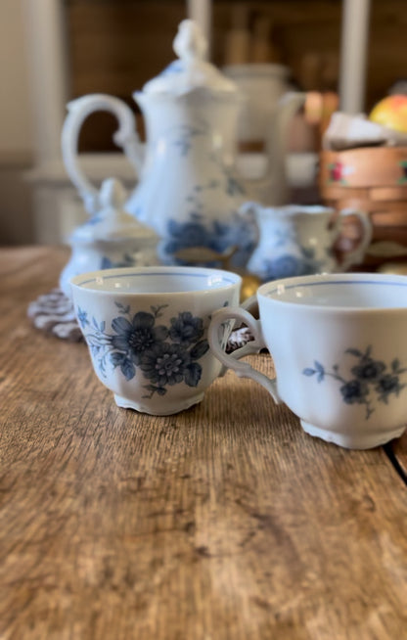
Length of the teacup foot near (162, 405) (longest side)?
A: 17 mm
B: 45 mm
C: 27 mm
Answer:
B
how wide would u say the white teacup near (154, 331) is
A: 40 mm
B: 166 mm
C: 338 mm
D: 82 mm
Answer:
D
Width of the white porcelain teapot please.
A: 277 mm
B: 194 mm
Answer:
B
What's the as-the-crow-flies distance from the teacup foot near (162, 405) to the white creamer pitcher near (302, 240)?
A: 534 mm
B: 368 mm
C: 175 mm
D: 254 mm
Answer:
D
